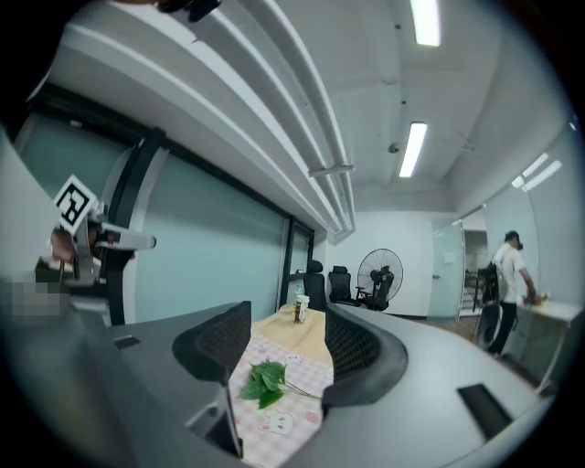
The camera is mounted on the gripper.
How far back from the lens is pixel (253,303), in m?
About 1.326 m.
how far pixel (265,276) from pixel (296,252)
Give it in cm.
About 75.4 cm.
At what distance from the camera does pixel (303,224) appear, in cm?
About 214.9 cm.
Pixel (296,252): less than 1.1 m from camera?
No.
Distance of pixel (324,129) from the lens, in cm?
About 74.4 cm.
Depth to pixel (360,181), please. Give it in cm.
About 318.6 cm.
